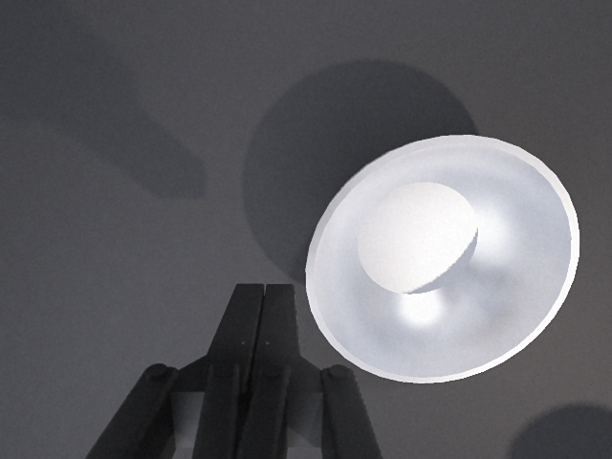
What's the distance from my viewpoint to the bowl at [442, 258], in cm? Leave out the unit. 19.3
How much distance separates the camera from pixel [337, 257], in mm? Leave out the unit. 181
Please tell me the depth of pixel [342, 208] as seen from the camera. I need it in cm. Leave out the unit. 16.7
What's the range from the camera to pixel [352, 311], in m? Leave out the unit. 0.186
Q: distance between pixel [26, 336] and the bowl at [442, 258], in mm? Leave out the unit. 203
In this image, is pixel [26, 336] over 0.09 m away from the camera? Yes.
